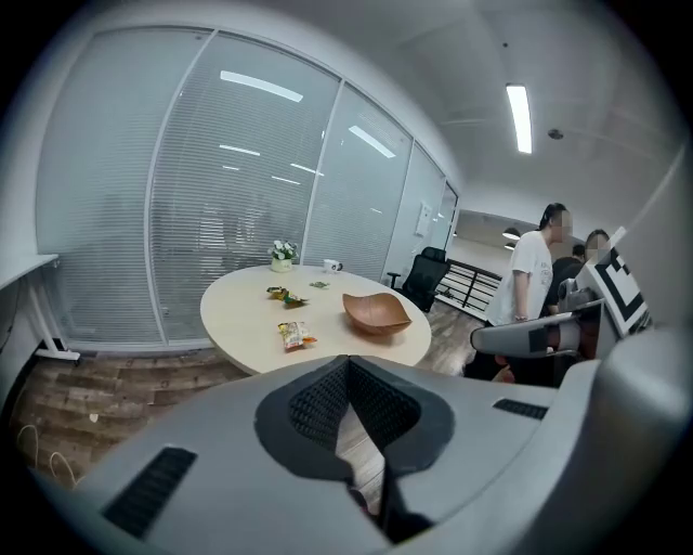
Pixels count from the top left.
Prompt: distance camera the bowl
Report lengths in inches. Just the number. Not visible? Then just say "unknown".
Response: 24.0

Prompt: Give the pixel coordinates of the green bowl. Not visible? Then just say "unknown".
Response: unknown

